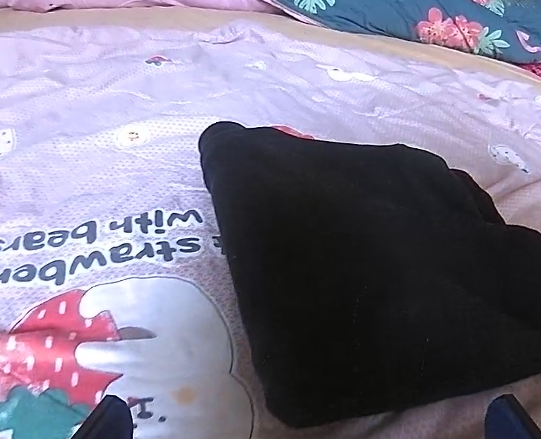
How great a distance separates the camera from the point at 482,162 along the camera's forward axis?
0.471 m

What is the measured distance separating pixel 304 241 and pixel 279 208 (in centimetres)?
3.2

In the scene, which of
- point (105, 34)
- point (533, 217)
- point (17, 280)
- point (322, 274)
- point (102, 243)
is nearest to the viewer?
point (322, 274)

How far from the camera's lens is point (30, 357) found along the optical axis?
8.23 inches

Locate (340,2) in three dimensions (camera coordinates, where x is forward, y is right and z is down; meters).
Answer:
(0.953, 0.155, -0.531)

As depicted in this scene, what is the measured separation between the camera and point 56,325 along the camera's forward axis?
0.235m

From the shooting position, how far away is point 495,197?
40.2cm

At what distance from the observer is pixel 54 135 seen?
1.279ft

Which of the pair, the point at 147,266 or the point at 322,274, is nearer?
the point at 322,274

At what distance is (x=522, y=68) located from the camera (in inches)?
43.71

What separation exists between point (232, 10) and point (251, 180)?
0.917 m

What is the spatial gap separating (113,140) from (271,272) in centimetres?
25.4

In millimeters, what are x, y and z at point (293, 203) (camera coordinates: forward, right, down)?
(262, 14, -10)

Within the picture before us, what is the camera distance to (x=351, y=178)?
11.90 inches

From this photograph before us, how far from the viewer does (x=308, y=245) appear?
231 millimetres

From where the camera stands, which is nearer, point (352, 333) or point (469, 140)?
point (352, 333)

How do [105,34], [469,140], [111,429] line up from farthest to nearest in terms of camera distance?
[105,34], [469,140], [111,429]

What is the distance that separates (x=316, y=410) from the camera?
0.614 ft

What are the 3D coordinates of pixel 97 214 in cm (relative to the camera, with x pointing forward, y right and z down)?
(31.6, -13.3, -0.7)

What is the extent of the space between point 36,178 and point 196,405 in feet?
0.831

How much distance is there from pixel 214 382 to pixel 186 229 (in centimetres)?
13.1

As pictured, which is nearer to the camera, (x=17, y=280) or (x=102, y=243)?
(x=17, y=280)

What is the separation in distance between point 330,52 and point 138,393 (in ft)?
1.991
